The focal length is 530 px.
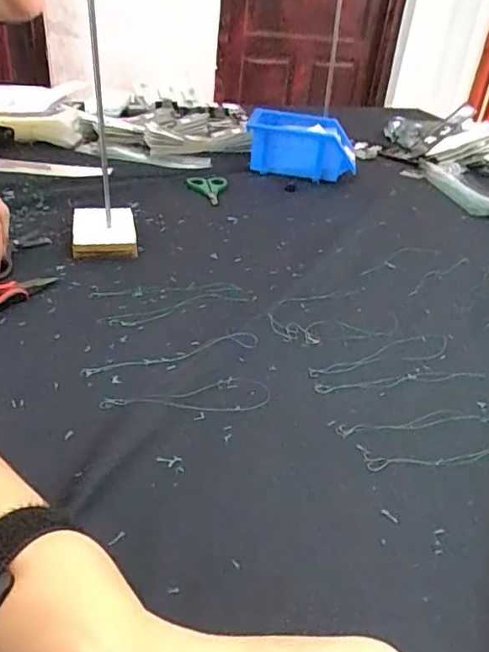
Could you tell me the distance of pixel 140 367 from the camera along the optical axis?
1.460ft

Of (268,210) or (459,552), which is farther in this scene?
(268,210)

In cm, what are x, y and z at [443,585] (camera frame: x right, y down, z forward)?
(11.4, 15.0, 30.9)

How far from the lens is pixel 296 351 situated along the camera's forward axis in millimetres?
489

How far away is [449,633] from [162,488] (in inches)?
7.21

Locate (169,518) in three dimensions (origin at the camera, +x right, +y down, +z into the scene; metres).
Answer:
(-0.046, 0.119, 0.332)

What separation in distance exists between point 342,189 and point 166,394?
58.4 cm

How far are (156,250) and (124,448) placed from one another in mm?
315

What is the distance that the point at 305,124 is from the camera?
93.5 cm

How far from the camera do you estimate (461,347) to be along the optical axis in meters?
0.517

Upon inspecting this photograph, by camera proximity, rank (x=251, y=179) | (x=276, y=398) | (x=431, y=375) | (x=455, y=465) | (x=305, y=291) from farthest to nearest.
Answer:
1. (x=251, y=179)
2. (x=305, y=291)
3. (x=431, y=375)
4. (x=276, y=398)
5. (x=455, y=465)

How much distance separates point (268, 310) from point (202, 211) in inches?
10.39

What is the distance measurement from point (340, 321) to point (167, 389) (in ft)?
0.673

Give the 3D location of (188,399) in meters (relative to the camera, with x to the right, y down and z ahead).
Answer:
(-0.043, 0.056, 0.407)

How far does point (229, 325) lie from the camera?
50.6 centimetres

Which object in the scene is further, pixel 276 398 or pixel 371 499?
pixel 276 398

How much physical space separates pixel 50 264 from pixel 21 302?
8.3cm

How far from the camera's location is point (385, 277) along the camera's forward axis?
628 millimetres

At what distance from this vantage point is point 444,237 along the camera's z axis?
0.740 m

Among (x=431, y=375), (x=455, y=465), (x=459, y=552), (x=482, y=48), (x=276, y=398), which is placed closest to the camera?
(x=459, y=552)

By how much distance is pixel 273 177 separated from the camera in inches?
34.01

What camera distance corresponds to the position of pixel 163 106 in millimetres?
1003

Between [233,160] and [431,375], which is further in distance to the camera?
[233,160]
